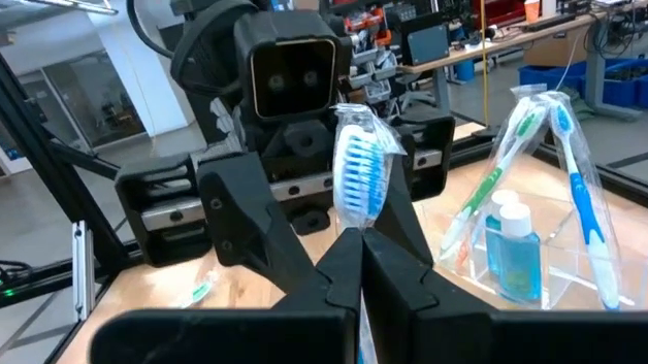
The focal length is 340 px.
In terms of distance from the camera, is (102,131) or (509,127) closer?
(509,127)

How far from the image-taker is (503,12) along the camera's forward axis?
130.73 inches

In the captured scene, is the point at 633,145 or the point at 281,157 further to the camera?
the point at 633,145

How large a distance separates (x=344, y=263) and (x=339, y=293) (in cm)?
1.5

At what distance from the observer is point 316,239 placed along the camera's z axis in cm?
49.3

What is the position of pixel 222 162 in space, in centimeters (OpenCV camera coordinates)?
(-4.6, -0.9, 15.2)

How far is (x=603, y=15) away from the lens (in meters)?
2.106

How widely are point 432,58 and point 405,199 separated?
2.131 metres

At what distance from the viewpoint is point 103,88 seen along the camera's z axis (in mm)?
4347

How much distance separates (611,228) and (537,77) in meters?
3.334

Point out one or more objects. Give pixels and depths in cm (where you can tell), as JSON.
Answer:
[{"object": "teal tube", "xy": [511, 255], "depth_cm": 28.6}, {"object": "clear pouch", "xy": [542, 203]}]

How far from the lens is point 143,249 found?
0.542 feet

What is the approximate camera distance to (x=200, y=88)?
0.233m

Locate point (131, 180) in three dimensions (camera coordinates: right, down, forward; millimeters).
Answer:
(-90, 0, 156)

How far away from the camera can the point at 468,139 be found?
0.611m

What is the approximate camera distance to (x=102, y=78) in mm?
4314

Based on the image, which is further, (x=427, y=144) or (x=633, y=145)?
(x=633, y=145)

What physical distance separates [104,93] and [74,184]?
474.0 centimetres
